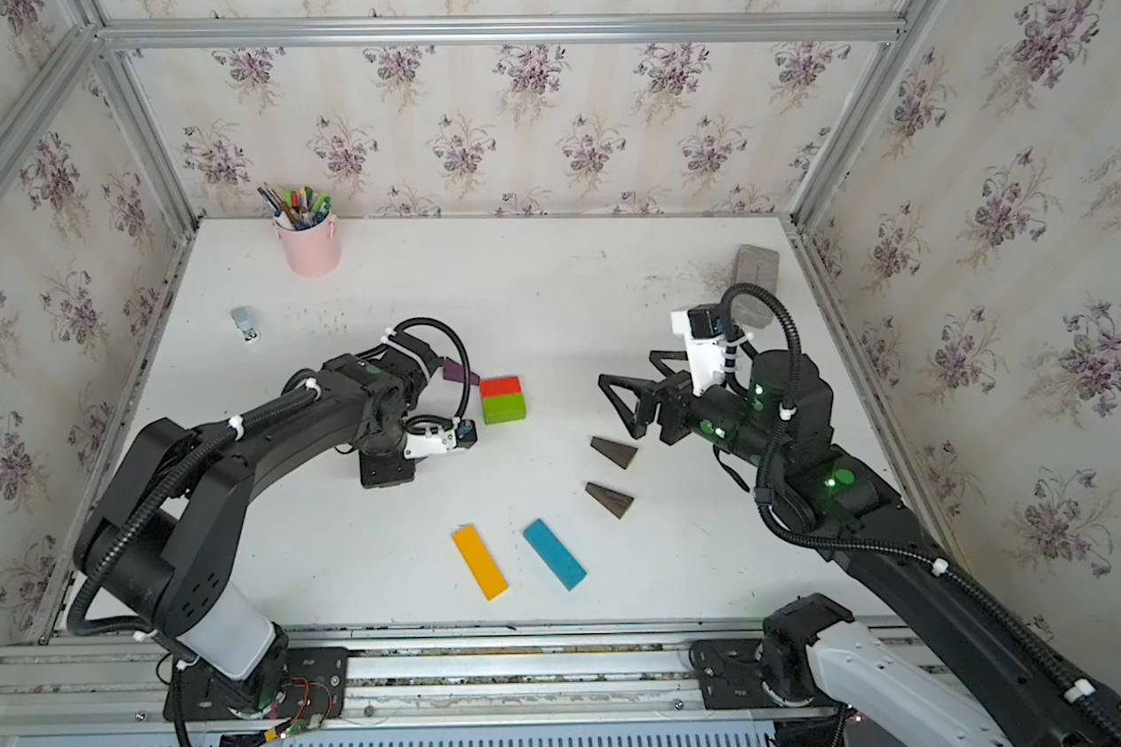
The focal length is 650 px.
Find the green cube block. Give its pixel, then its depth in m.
(499, 409), 0.954 m
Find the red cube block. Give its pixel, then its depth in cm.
(494, 387), 97.1 cm
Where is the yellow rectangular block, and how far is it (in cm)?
(476, 556), 83.7 cm
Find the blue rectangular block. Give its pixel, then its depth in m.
(561, 565), 0.827 m
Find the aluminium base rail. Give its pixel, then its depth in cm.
(409, 671), 75.4 cm
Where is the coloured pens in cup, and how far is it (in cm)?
(301, 210), 107.2 cm
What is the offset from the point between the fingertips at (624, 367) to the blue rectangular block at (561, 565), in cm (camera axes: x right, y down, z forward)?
-6.6, 26.1, 6.3
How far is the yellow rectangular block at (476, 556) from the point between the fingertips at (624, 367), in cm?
31.6
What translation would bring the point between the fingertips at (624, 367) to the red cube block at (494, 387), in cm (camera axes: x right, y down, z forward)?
-14.8, 5.8, 20.8
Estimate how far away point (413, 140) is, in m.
1.14
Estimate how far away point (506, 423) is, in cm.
95.9
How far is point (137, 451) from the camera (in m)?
0.47
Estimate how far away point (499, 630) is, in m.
0.80
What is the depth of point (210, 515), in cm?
43.9
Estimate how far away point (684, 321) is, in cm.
67.4
